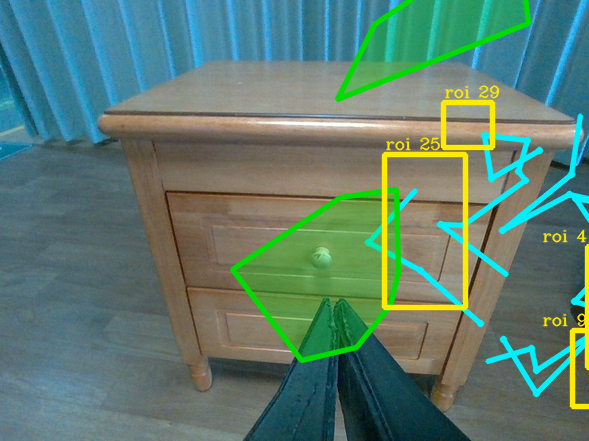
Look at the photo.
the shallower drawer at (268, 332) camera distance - 21.3 inches
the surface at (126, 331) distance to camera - 30.8 inches
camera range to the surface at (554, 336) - 29.4 inches
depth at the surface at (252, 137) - 14.3 inches
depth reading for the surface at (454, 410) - 24.2 inches
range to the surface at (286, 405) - 2.5 inches
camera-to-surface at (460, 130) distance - 13.4 inches
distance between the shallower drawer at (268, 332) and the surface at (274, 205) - 8.6 inches
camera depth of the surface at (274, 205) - 16.5 inches
